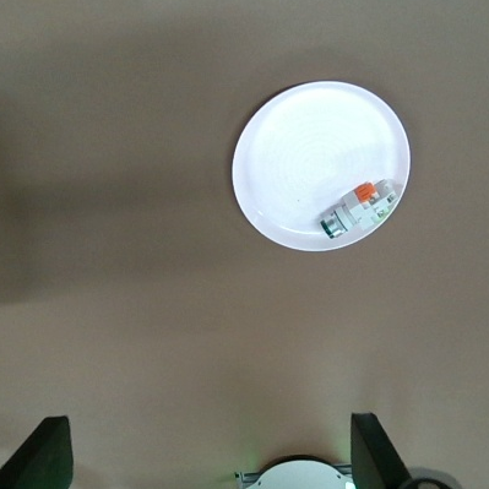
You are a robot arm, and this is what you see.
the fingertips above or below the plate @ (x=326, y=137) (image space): Below
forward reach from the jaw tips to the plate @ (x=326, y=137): 0.345 metres
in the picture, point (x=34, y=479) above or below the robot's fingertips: Below
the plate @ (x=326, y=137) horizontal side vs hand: Right
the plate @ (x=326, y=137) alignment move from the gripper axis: Right 0.101 metres / up 0.138 metres
